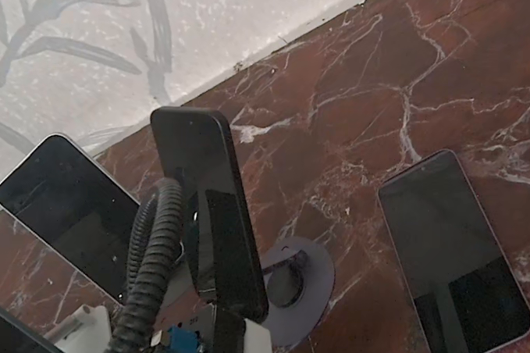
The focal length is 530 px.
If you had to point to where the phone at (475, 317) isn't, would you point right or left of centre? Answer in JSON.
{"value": "left"}

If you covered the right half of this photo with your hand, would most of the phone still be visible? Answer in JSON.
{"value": "no"}

